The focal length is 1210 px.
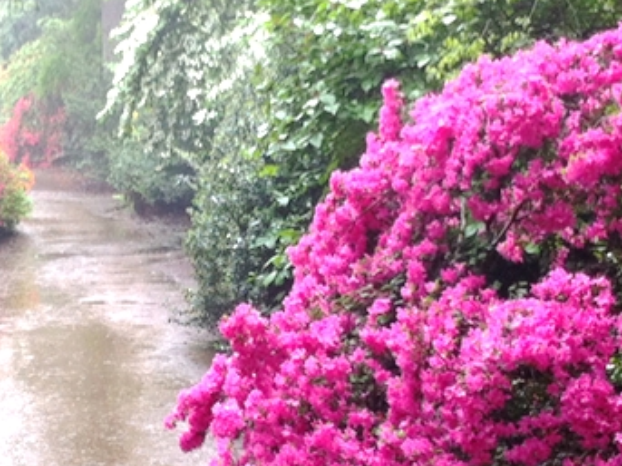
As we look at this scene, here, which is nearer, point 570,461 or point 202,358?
point 570,461

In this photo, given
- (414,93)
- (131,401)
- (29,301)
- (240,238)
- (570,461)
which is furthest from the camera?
(29,301)

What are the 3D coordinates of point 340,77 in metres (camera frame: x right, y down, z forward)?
(0.17, -0.93, 7.25)

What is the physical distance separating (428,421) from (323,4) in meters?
4.09

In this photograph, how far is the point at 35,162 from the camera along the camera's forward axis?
31.3m

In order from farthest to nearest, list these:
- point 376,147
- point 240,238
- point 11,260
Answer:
1. point 11,260
2. point 240,238
3. point 376,147

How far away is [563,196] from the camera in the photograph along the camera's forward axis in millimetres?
4426

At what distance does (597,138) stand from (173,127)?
41.2 ft

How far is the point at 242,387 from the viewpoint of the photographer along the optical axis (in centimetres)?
429

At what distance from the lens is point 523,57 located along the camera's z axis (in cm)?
500

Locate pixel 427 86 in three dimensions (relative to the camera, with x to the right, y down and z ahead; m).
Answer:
(0.67, -0.84, 7.01)

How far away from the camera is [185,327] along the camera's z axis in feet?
35.9

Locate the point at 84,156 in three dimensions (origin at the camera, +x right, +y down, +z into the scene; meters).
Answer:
(-5.51, -1.85, 29.41)

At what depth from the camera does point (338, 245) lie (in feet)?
16.3

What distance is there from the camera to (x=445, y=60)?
20.1ft

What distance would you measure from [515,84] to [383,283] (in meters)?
0.93

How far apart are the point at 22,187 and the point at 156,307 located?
7.51m

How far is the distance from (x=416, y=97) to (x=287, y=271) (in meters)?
1.76

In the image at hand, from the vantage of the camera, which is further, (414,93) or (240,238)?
(240,238)

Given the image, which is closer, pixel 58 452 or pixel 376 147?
pixel 376 147

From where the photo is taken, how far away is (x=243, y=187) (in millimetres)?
10030

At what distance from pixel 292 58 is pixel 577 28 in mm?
2047

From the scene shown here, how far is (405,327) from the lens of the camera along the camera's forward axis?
4038mm
